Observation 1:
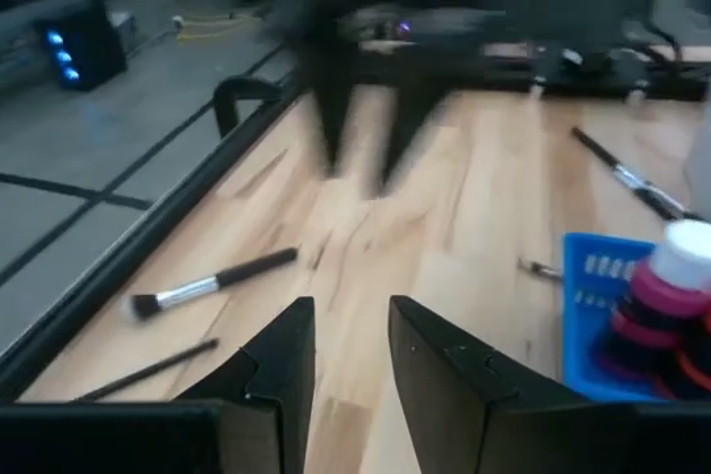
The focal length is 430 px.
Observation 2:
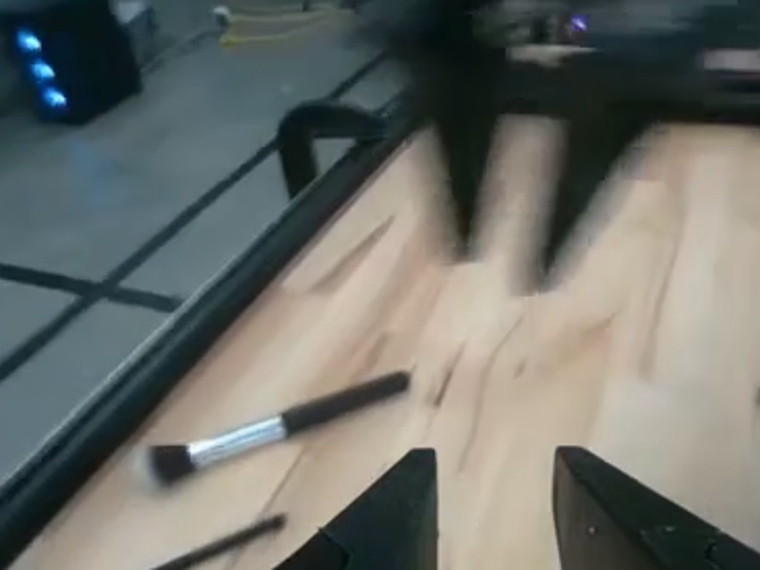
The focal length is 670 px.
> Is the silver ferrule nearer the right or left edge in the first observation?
left
